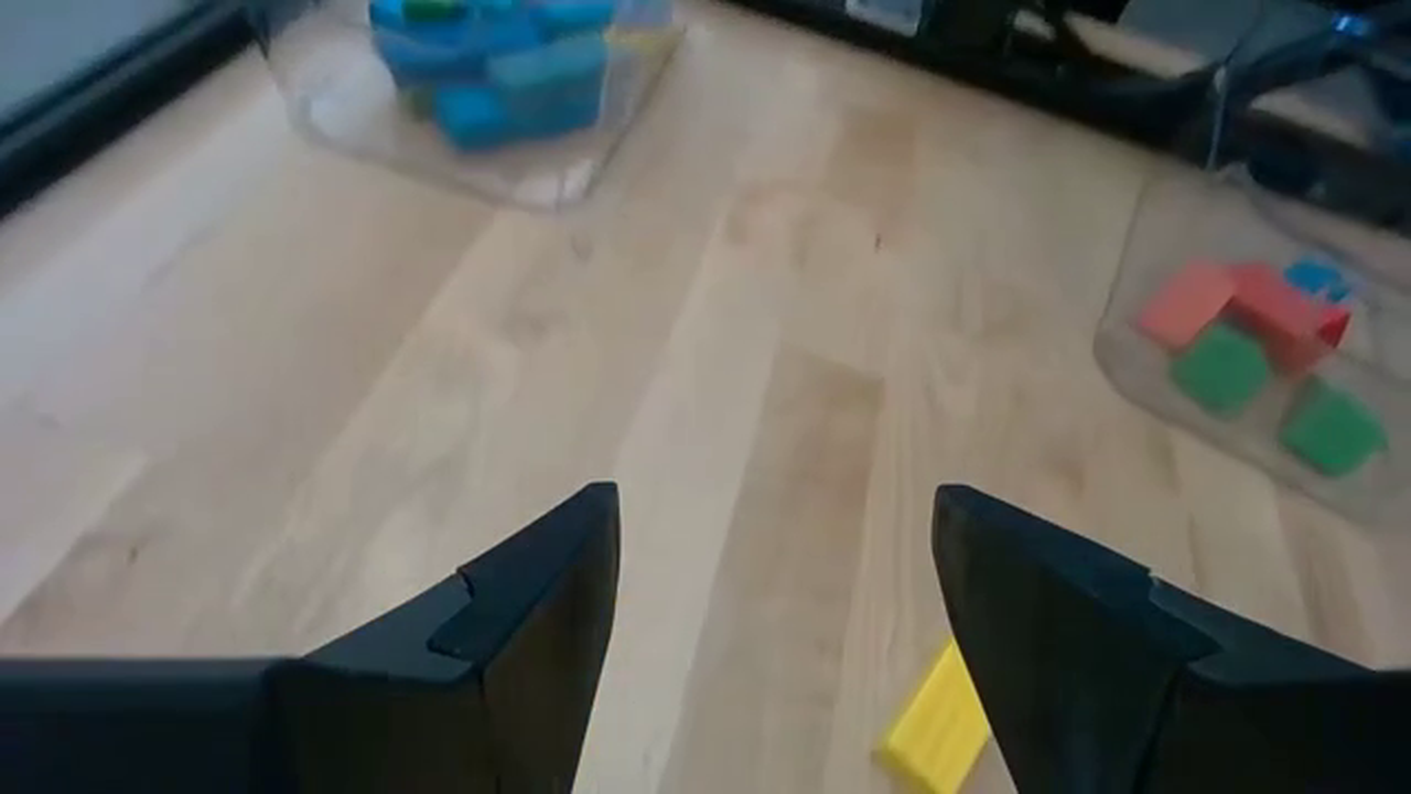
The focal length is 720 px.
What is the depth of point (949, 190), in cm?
40.9
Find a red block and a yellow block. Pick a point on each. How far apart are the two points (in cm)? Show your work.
Red block: at (1193, 298), depth ~ 36.2 cm
Yellow block: at (933, 742), depth ~ 21.4 cm
Gap in the image plane ~ 23.8 cm
Depth gap = 36.2 - 21.4 = 14.8 cm
Straight-line distance = sqrt(gap in the image plane**2 + depth gap**2) = sqrt(23.8**2 + 14.8**2) = 28.0 cm
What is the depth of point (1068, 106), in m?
0.48
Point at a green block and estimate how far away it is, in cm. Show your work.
Pixel: (1222, 365)
Edge pixels: (1193, 399), (1252, 340)
Apparent span = sqrt((1252 - 1193)**2 + (399 - 340)**2) = 83 px
True span ~ 3.9 cm
Depth = focal length * true span / apparent span = 720 * 3.9 / 83 = 33.8 cm
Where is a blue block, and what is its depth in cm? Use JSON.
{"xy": [1310, 274], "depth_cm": 40.3}
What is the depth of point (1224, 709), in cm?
5.3
